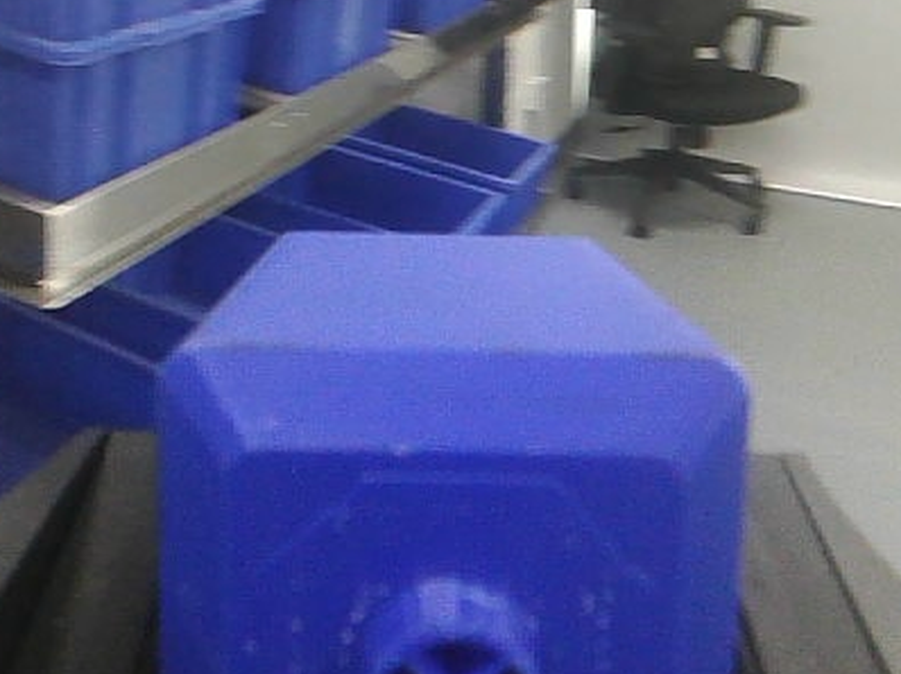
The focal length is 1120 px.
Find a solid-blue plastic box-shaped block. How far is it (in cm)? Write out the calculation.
Location: (456, 419)
Endpoints: (159, 550), (741, 550)
Size in the image = 741 - 159 = 582 px
Actual size ≈ 4.4 cm
Depth = focal length · actual size / size in the image = 1120 · 4.4 / 582 = 8.5 cm
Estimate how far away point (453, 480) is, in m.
0.08
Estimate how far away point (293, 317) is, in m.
0.09
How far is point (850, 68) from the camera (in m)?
3.78
